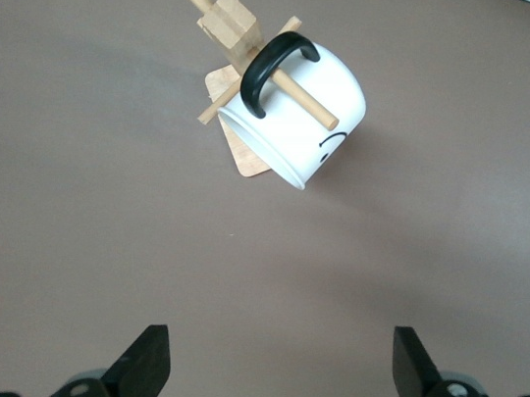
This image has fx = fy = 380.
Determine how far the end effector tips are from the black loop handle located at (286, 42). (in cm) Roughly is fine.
My estimate: 18 cm.
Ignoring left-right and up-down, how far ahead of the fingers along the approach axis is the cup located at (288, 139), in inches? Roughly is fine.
Approximately 5 in.
